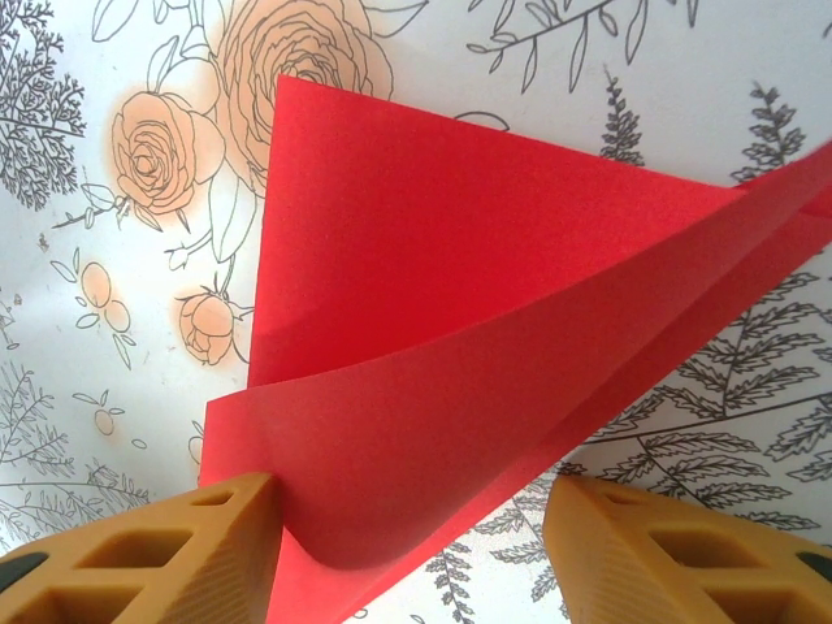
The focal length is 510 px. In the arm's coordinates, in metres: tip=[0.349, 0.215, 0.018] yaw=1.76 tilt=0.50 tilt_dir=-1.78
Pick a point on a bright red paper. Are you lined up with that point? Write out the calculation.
Bright red paper: at (475, 289)
Where the gripper would land: (420, 497)
Error right in the picture ≈ 0.009 m
Error up in the picture ≈ 0.039 m
Picture right, in the arm's axes = (cos(yaw), sin(yaw)) = (cos(1.76), sin(1.76)) = (-0.188, 0.982)
Picture up, in the arm's axes = (-sin(yaw), cos(yaw)) = (-0.982, -0.188)
Move = error right × picture right + error up × picture up = 0.009 × (-0.188, 0.982) + 0.039 × (-0.982, -0.188) = (-0.040, 0.002) m
Target = tip + move = (0.349, 0.215) + (-0.040, 0.002) = (0.309, 0.217) m
Distance to move = √((-0.040)² + 0.002²) = 0.040 m
Lined up (within 0.02 m)? 0.040 ≥ 0.02, so no
